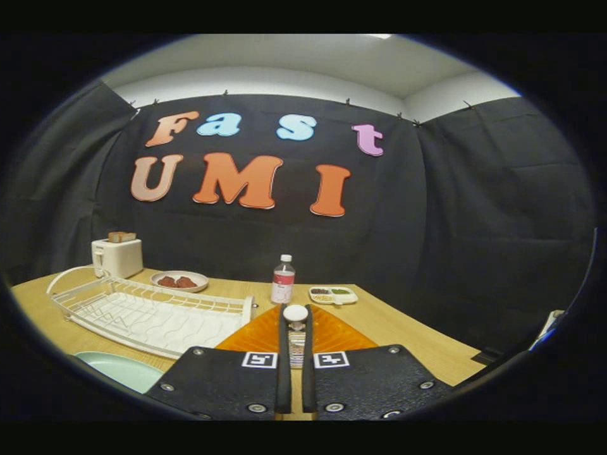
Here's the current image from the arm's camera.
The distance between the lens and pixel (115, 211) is 69.2 centimeters.
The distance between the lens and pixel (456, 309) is 70.8 centimeters.
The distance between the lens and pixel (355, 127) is 89.0 centimeters.
